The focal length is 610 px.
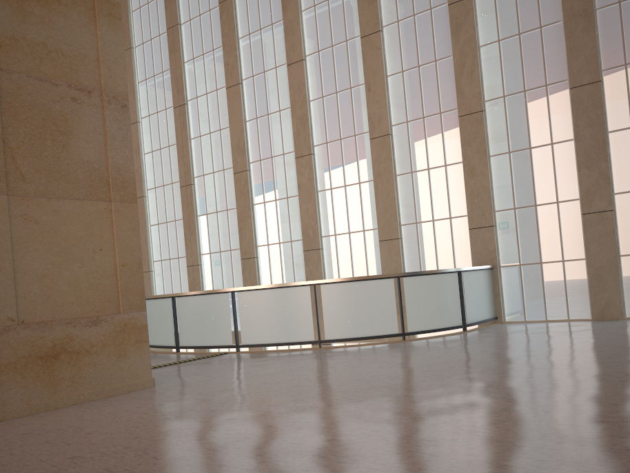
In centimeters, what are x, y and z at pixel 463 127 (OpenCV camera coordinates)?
(458, -334, 1902)

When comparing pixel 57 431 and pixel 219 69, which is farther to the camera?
pixel 219 69

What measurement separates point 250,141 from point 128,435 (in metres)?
18.3

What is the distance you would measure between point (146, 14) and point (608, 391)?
26917 millimetres

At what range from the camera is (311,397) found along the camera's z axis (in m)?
8.95

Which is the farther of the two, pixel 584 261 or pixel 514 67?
pixel 514 67

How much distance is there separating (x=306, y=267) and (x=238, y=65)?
876 cm

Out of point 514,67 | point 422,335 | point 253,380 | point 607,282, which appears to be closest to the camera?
point 253,380

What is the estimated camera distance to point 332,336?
15639mm

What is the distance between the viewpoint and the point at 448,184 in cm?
1946

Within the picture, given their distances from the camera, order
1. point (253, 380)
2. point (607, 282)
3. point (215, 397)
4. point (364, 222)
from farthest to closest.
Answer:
point (364, 222) → point (607, 282) → point (253, 380) → point (215, 397)

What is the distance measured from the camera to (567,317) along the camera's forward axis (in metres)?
17.2

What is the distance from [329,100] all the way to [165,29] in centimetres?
1003

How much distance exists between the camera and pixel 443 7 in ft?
64.5

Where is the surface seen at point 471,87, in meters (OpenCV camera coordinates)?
(4.76, -4.52, 18.89)

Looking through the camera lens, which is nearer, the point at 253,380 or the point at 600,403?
the point at 600,403

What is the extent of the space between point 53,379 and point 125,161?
420 cm

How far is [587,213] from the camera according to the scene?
1677 centimetres

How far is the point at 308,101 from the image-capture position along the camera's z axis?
74.9ft

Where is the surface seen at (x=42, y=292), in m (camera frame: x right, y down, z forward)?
(-4.51, 0.92, 10.08)

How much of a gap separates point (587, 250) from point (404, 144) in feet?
22.2

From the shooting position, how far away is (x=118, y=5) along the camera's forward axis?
12.0 m

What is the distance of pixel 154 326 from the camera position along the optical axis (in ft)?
62.1
